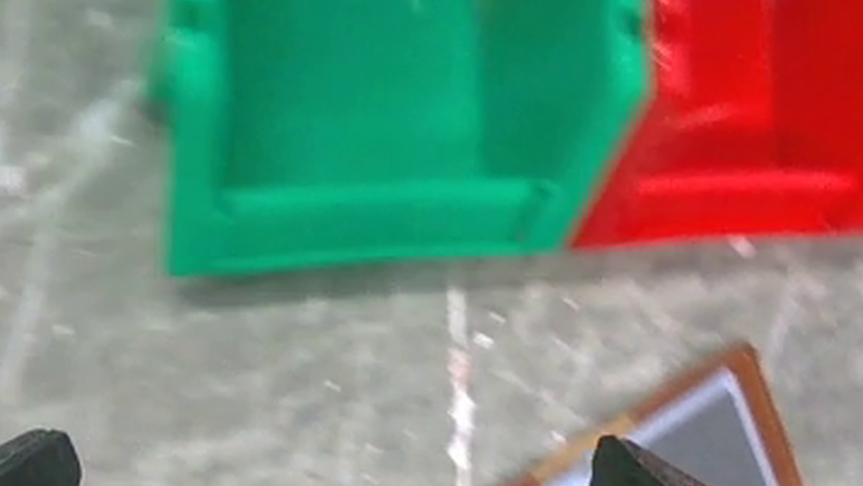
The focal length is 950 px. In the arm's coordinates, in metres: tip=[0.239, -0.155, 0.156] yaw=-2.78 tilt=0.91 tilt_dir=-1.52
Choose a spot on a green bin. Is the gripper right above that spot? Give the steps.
Green bin: pixel (395, 78)
Spot straight below the gripper: (204, 392)
Gap right in the image ≈ 0.060 m
Gap up in the image ≈ 0.099 m
Image right, in the arm's axes = (cos(yaw), sin(yaw)) = (cos(-2.78), sin(-2.78)) = (-0.935, -0.354)
Image up, in the arm's axes = (-sin(yaw), cos(yaw)) = (0.354, -0.935)
Move = gap right × image right + gap up × image up = 0.060 × (-0.935, -0.354) + 0.099 × (0.354, -0.935) = (-0.021, -0.114) m
New position = tip + move = (0.239, -0.155) + (-0.021, -0.114) = (0.218, -0.269) m
Length of the move = √((-0.021)² + (-0.114)²) = 0.116 m
Lined up (within 0.02 m)? 0.116 ≥ 0.02, so no
